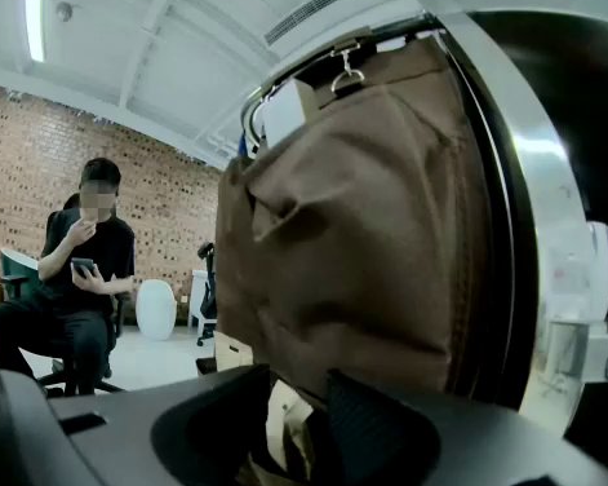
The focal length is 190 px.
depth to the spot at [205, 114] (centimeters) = 214.3
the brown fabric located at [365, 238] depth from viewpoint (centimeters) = 7.0
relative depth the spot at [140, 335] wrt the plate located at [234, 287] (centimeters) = no plate visible
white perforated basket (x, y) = white perforated basket not found
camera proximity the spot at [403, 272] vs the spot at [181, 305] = spot at [403, 272]
